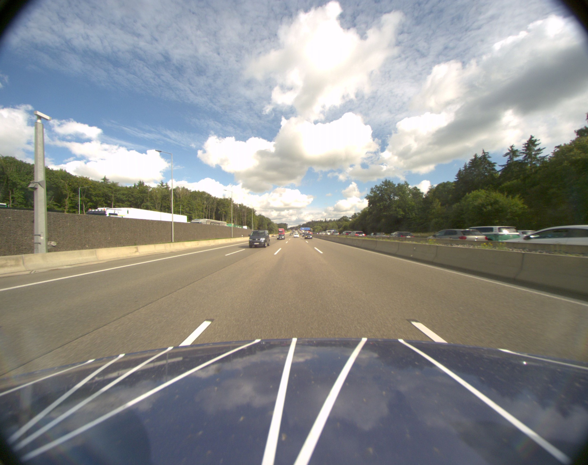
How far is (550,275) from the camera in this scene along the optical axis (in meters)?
5.16

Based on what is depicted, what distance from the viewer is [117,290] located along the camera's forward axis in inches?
258

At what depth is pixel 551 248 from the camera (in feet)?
20.2

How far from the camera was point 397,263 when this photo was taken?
1027 centimetres

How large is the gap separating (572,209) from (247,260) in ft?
133

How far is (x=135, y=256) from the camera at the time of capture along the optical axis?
53.3ft

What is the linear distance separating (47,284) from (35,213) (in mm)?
9705

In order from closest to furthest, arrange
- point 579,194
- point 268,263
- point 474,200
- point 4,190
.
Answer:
point 268,263 < point 579,194 < point 474,200 < point 4,190

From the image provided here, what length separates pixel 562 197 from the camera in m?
26.4

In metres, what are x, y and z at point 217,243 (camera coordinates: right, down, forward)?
(-12.55, 1.41, 33.21)

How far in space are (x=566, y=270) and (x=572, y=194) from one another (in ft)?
111

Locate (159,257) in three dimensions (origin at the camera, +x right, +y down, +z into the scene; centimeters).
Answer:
(-1066, 180, 1626)

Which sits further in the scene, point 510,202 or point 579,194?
point 510,202

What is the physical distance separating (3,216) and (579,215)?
52627mm

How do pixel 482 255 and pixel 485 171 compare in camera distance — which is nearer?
pixel 482 255

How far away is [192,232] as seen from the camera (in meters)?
33.1

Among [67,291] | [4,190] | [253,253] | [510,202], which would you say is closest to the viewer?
[67,291]

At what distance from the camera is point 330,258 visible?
12554mm

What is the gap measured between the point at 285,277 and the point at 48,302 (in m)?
6.72

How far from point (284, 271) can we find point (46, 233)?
14.2m

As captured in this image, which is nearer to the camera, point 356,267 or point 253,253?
point 356,267

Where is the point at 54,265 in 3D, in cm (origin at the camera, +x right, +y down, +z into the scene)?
(-1275, 165, 1095)

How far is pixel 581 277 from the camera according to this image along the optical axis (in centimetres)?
458
